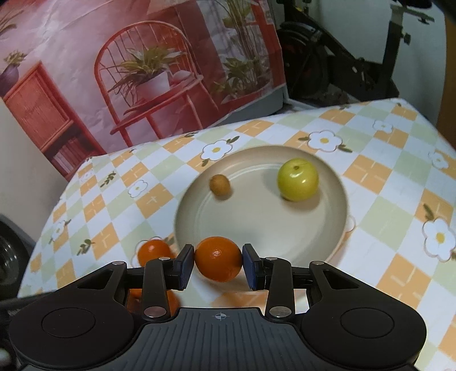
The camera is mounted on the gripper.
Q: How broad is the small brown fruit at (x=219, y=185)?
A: 2.7 cm
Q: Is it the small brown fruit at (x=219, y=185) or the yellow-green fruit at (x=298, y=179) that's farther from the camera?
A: The small brown fruit
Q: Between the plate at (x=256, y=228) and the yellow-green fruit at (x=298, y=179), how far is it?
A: 7.1 cm
